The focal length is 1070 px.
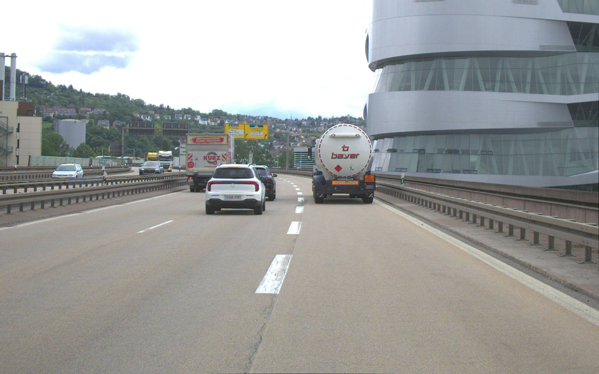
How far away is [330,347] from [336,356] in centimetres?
47

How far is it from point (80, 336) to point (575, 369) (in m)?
4.36

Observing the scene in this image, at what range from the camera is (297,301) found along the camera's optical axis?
12.4m

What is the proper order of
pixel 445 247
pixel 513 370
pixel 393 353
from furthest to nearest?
pixel 445 247 > pixel 393 353 > pixel 513 370

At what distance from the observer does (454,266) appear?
1689 cm

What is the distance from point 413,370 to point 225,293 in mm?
5237

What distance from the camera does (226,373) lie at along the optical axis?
8079 mm

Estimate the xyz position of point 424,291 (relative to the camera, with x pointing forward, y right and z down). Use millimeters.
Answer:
(13375, 1590, 1345)

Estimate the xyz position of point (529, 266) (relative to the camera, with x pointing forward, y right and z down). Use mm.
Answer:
(16746, 3634, 1303)

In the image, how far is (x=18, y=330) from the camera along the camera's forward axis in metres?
10.1

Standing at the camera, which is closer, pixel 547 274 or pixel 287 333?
pixel 287 333

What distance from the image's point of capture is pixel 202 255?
60.8 feet

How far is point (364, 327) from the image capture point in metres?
10.4

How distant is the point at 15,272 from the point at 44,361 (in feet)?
23.4

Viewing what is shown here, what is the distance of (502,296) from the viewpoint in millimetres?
12897

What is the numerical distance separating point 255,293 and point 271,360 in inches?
180

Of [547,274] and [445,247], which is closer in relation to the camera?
[547,274]

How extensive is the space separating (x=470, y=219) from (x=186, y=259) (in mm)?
13550

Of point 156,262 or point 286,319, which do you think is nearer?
point 286,319

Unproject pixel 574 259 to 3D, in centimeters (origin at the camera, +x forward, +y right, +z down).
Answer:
(1709, 442, 122)

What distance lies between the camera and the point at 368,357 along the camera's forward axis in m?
8.71

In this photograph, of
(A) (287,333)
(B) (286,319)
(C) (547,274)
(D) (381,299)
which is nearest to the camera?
(A) (287,333)

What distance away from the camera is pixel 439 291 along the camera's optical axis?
13.3 m
